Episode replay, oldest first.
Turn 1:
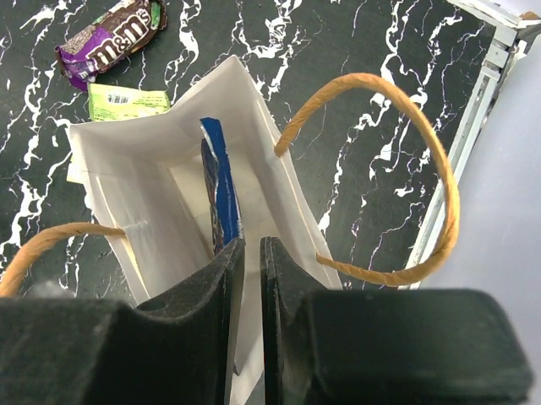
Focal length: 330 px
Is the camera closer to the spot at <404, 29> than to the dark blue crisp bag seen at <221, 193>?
No
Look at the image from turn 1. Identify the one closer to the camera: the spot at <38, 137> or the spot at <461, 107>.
The spot at <38, 137>
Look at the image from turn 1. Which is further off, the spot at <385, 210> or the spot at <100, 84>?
The spot at <385, 210>
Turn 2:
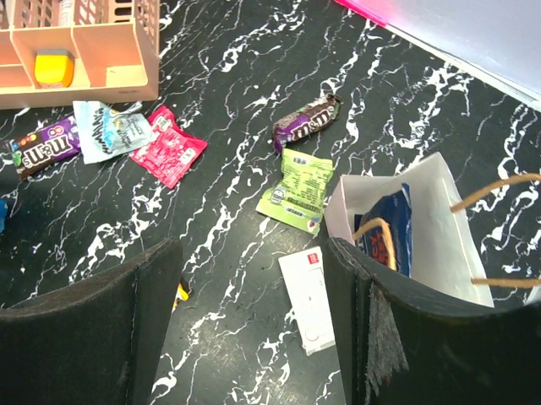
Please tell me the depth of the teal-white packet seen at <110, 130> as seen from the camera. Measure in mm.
Approximately 461 mm
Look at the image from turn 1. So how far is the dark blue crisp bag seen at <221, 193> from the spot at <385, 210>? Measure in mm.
Approximately 256 mm
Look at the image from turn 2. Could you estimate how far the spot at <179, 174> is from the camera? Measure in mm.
Approximately 471 mm
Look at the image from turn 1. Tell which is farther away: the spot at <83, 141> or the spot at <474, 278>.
The spot at <474, 278>
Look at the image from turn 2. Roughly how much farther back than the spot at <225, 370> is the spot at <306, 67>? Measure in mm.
Approximately 80 mm
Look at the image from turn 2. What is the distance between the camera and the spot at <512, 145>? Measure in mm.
Approximately 474 mm
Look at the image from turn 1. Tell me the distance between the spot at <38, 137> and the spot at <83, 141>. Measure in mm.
Approximately 228 mm
